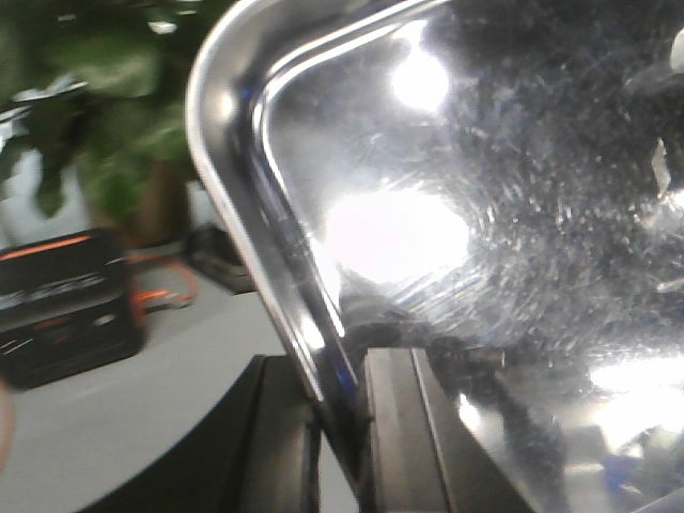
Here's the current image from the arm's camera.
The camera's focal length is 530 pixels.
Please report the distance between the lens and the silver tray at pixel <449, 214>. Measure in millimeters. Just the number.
141

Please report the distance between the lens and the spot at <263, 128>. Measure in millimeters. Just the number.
132

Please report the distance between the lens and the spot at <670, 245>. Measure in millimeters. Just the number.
145

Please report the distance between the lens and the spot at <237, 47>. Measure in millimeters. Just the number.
125

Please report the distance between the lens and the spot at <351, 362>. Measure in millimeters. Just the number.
118

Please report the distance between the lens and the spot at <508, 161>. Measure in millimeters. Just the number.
143

